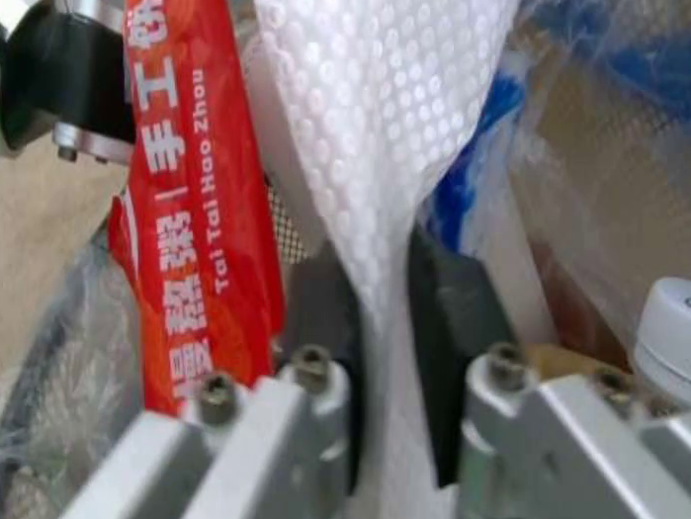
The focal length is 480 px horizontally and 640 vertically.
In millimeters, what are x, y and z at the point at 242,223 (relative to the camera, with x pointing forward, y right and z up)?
(146, -31, 8)

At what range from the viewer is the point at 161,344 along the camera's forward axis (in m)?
0.144

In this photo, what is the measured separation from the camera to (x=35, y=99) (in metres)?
0.154

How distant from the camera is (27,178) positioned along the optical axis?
988mm

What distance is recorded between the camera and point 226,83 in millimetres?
149

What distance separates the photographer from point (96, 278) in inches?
6.24

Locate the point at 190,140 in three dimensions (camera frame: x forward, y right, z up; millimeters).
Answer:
(147, -48, 27)

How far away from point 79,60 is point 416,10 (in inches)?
4.12

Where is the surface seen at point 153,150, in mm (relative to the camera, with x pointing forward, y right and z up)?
(148, -60, 25)

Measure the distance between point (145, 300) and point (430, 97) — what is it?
0.312 feet

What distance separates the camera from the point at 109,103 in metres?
0.152

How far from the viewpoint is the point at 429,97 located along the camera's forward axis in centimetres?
11.0

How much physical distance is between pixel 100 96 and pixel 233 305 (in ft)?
0.216

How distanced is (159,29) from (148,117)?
0.070ft

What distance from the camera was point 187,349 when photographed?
0.144 metres

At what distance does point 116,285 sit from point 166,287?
0.080 ft

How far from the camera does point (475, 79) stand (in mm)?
112
